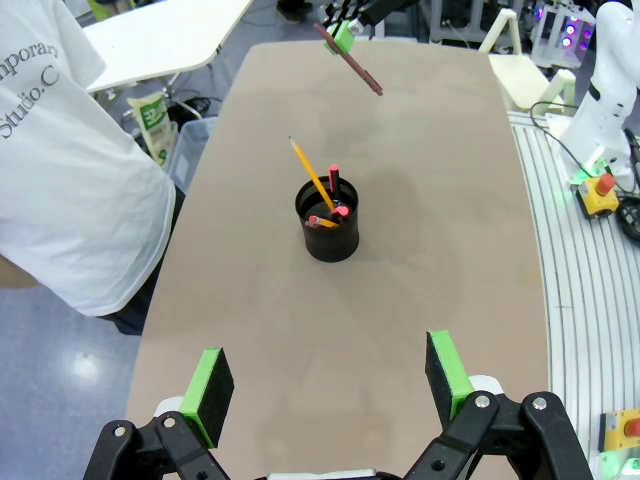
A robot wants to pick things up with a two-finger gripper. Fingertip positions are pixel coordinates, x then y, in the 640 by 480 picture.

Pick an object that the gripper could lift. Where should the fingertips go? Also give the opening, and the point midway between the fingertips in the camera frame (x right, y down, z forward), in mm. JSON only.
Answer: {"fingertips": [[312, 204], [329, 188]], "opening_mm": 34, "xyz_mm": [-1, -66, 471]}

